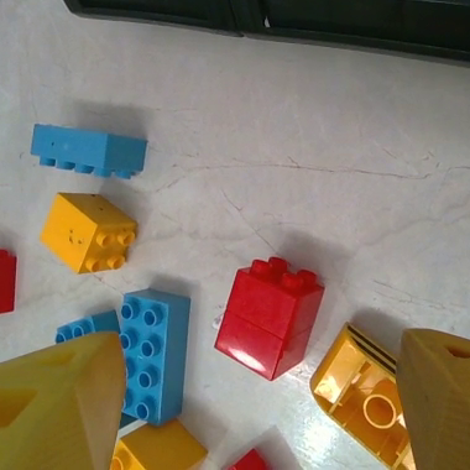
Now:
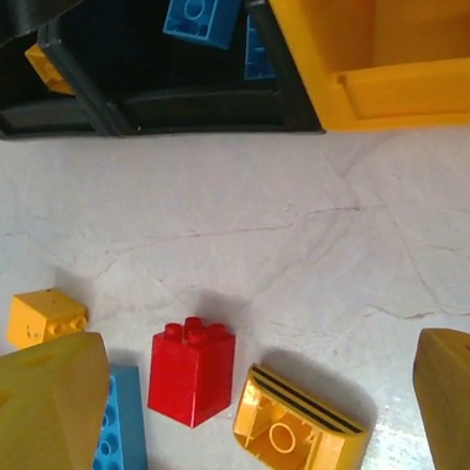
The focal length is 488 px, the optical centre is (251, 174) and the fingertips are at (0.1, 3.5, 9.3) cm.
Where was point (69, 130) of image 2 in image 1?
[168, 13]
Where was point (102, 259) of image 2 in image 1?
[166, 172]
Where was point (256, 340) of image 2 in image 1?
[350, 297]
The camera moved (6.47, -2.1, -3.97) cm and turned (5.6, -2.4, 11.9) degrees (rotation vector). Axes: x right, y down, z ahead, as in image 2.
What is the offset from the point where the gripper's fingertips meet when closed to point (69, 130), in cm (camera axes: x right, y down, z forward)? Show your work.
Same point in image 1: (168, 13)
Lens distortion: small
Corrected for the turn = (168, 13) rotated by (-5.6, 2.4, -11.9) degrees = (165, 83)
Shift in x = 165 - 69 = 96 px
Pixels from centre = 165 - 251 = -86 px
Depth = (focal length × move right - pixels from centre × move ahead) / shift = (488 × 6.47 - (-86) × (-3.97)) / 96 = (3157.36 - 341.42) / 96 = 2815.94 / 96 = 29.3 cm
Right of the camera = (x - centre x) × depth / focal length = (69 - 251) × 29.3 / 488 = -10.9 cm
Down from the camera = (y - centre y) × depth / focal length = (130 - 174) × 29.3 / 488 = -2.6 cm
Offset = (right, down, depth) - fingertips = (-10.9, -2.6, 29.3) - (0.1, 3.5, 9.3) = (-11.0, -6.1, 20.0) cm
Would the fingertips close on that exact spot? no
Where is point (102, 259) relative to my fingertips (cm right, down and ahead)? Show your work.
Same point in image 1: (166, 172)
Lens distortion: small
Corrected for the turn = (166, 172) rotated by (-5.6, 2.4, -11.9) degrees = (193, 235)
Shift in x = 193 - 102 = 91 px
Pixels from centre = 193 - 251 = -58 px
Depth = (focal length × move right - pixels from centre × move ahead) / shift = (488 × 6.47 - (-58) × (-3.97)) / 91 = (3157.36 - 230.26) / 91 = 2927.1 / 91 = 32.2 cm
Right of the camera = (x - centre x) × depth / focal length = (102 - 251) × 32.2 / 488 = -9.8 cm
Down from the camera = (y - centre y) × depth / focal length = (259 - 174) × 32.2 / 488 = 5.6 cm
Offset = (right, down, depth) - fingertips = (-9.8, 5.6, 32.2) - (0.1, 3.5, 9.3) = (-9.9, 2.1, 22.9) cm
Would the fingertips close on that exact spot? no
